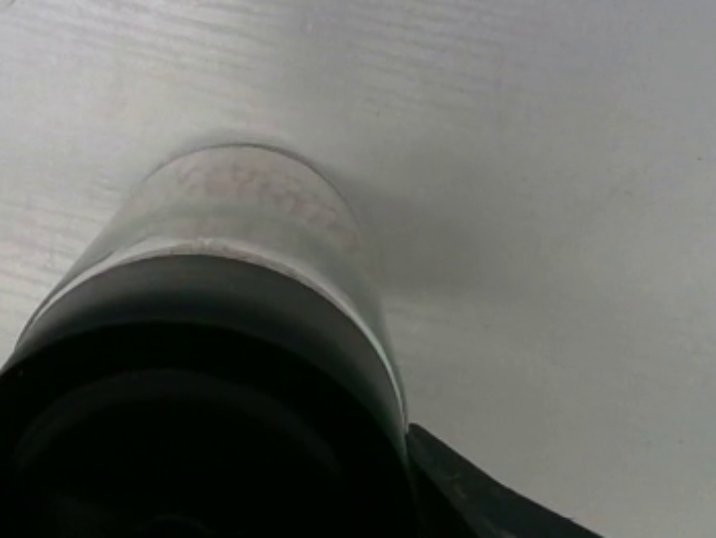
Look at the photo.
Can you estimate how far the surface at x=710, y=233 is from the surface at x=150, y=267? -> 15.1 centimetres
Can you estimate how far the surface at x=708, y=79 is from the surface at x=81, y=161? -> 14.8 centimetres
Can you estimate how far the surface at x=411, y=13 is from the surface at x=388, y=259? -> 5.8 centimetres
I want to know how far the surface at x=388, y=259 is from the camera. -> 20.6 centimetres
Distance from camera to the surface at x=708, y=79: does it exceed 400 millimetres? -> no
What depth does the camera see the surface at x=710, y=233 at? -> 20.8 centimetres
